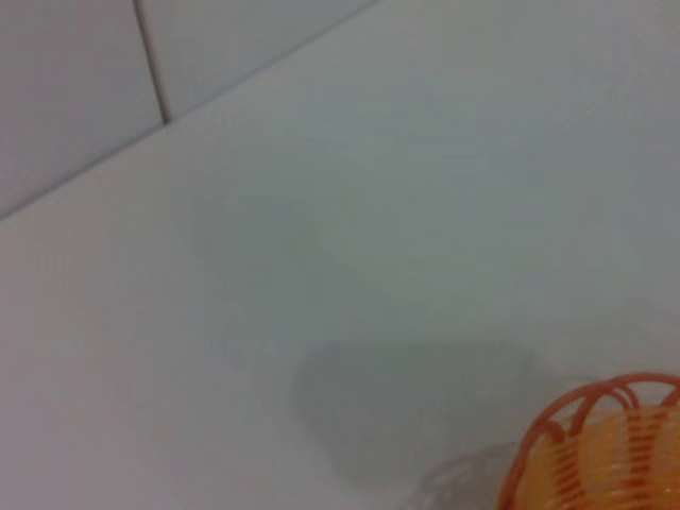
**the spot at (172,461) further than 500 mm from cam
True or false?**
False.

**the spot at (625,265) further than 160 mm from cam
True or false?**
True.

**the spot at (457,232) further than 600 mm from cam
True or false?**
False.

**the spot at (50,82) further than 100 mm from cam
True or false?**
True.

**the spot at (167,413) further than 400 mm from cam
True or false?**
False.

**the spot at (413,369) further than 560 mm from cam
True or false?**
False.

